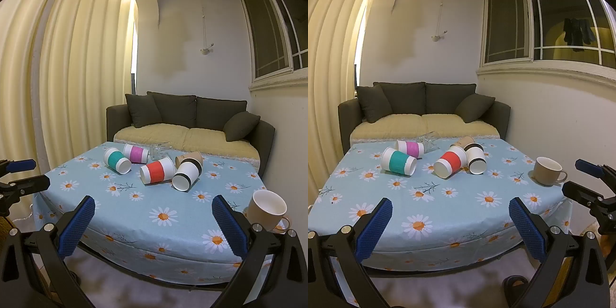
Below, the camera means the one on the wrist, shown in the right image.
how far away is the daisy tablecloth located at (x=441, y=213) from the camera in this shot
Report lengths in mm.
292 mm.
what is the distance from camera to the dark sofa located at (x=425, y=111) minus the distance to the beige mug located at (x=548, y=171)
Report lengths in mm.
1012 mm.
Looking at this photo, what's the depth of the spot at pixel (x=435, y=199) (mm)?
331 mm.
